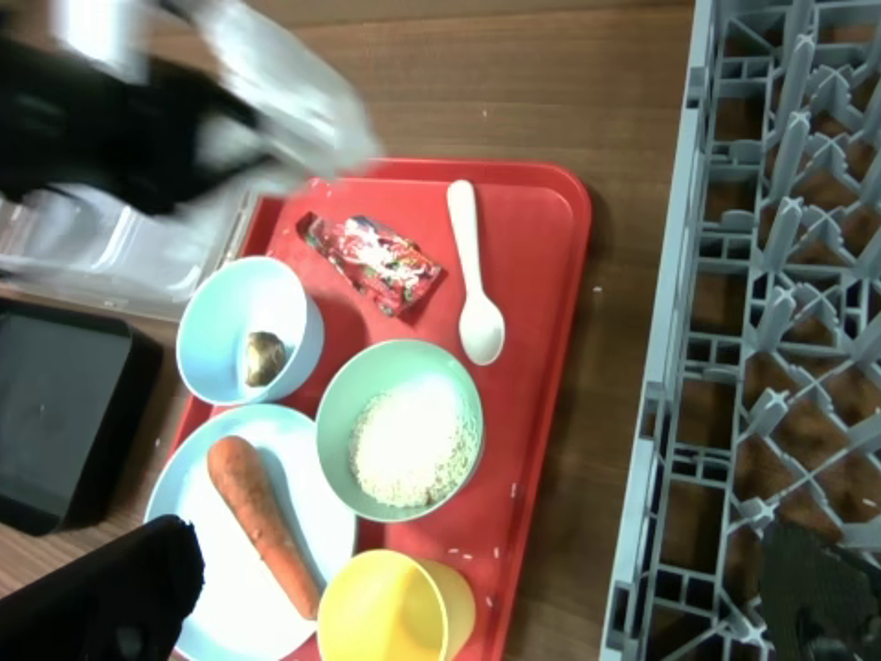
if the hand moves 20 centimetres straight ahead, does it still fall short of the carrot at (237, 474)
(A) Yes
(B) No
A
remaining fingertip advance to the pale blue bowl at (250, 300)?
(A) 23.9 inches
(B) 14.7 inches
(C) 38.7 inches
B
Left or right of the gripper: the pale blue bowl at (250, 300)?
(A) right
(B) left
B
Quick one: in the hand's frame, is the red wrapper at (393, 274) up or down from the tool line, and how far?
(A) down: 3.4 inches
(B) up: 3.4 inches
A
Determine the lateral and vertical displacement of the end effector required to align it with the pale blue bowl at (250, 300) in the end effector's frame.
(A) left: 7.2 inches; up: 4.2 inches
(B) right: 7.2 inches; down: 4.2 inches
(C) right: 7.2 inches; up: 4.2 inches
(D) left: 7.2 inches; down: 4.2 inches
D
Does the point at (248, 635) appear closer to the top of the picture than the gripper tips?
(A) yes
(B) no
B
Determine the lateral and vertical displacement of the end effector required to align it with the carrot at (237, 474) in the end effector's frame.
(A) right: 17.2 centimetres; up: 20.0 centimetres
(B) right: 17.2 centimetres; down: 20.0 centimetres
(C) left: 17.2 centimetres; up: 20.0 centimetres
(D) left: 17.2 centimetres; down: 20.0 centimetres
D
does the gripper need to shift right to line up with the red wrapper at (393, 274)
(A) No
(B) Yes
A
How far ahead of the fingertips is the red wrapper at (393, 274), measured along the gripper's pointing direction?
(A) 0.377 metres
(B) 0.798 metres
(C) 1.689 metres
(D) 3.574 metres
A
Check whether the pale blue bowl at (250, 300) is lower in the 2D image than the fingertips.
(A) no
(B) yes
A
